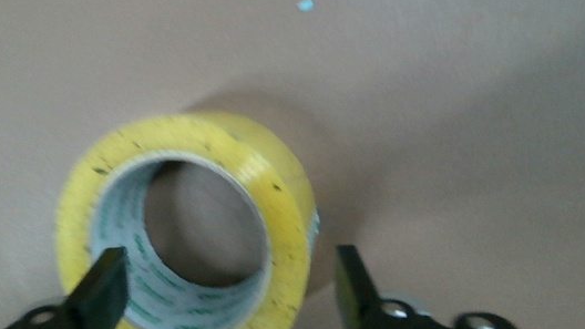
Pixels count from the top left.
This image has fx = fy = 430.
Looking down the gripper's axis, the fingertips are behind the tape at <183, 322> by 1.8 cm.
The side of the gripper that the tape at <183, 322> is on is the left.
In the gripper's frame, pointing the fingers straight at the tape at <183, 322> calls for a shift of 2.3 cm to the left and 3.9 cm down.
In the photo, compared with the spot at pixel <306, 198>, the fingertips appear lower.
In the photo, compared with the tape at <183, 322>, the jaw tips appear higher.
